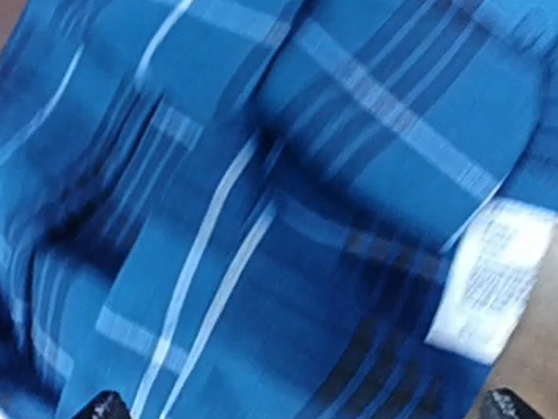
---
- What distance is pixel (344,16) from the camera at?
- 183 mm.
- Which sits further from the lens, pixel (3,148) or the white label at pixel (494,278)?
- Pixel (3,148) is deeper.
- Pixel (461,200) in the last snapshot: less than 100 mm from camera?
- No
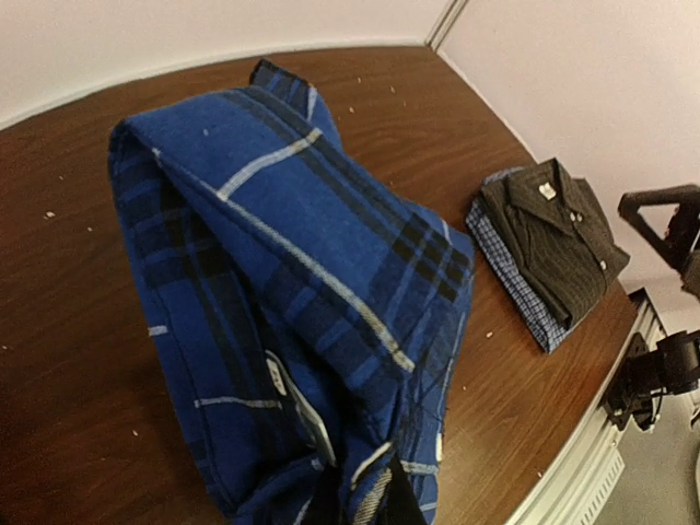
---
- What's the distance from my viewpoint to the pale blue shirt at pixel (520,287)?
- Depth: 432 mm.
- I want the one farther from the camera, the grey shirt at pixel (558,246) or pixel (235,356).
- I think the grey shirt at pixel (558,246).
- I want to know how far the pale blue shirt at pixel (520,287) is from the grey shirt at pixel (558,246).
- The distance is about 85 mm.
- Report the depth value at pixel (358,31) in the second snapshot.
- Its depth is about 591 mm.
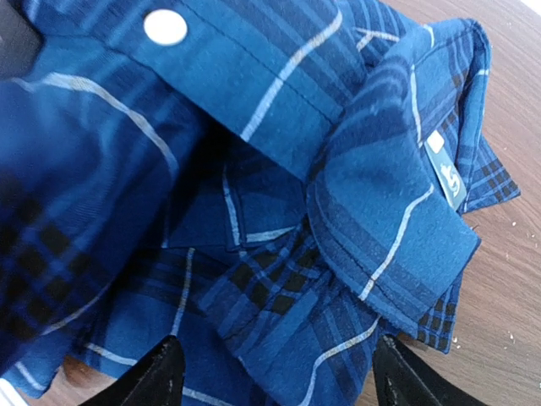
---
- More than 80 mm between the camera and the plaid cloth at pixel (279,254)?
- Yes
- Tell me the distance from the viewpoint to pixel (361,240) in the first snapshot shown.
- Close to 180 mm.
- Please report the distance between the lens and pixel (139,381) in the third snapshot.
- The camera is 61 mm from pixel (139,381) in the third snapshot.
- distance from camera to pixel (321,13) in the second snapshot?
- The camera is 510 mm from pixel (321,13) in the second snapshot.
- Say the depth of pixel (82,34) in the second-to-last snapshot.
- About 300 mm.
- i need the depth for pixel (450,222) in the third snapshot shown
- 101 mm.
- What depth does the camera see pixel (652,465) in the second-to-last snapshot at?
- Its depth is about 419 mm.
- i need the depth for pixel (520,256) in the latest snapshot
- It's about 141 mm away.
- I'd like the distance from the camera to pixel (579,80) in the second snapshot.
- It's roughly 533 mm from the lens.
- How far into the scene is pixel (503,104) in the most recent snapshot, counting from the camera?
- 179 mm from the camera.
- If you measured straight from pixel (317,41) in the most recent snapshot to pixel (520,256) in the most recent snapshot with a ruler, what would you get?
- Looks like 183 mm.
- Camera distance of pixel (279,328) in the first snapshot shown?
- Roughly 156 mm from the viewpoint.
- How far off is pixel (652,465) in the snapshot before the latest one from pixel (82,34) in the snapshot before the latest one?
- Looks like 1040 mm.
